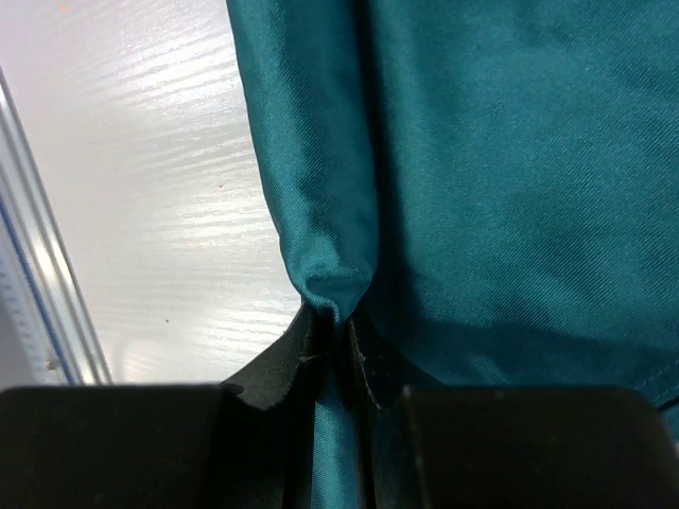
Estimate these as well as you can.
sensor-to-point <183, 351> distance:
22.8 centimeters
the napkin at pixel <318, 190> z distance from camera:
12.1 centimeters
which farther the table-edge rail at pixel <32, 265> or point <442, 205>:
the table-edge rail at pixel <32, 265>
